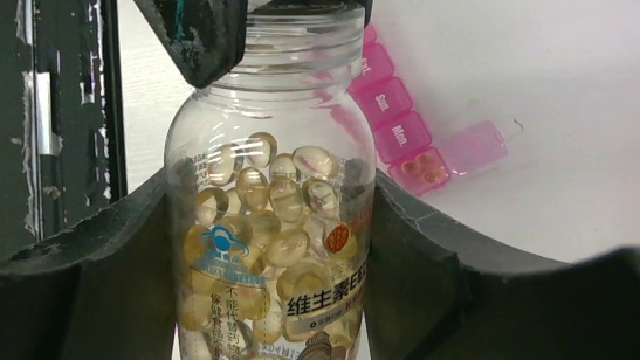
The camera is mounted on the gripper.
fingers to the bottle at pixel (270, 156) how far
Measure in cm. approx. 5.4 centimeters
